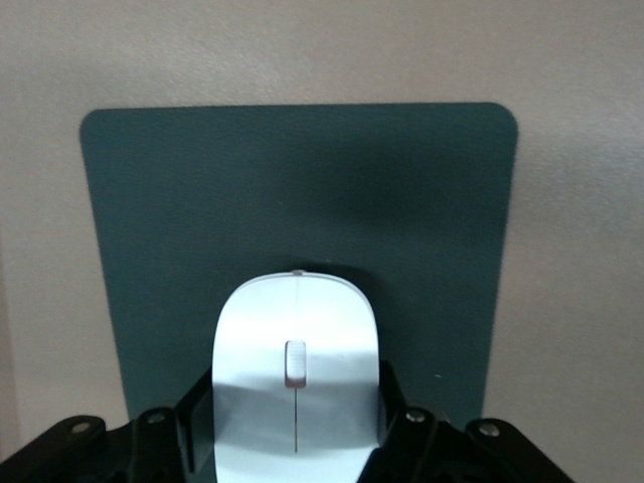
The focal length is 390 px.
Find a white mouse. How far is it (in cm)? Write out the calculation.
Position in the image: (296, 349)
Endpoints: (212, 376), (378, 376)
Size in pixels = 378 - 212 = 166 px
Real size ≈ 5.4 cm
Distance from the camera = focal length * real size / size in pixels = 390 * 5.4 / 166 = 12.7 cm
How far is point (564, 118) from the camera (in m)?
0.132
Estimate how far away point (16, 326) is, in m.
0.177
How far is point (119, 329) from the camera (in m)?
0.171
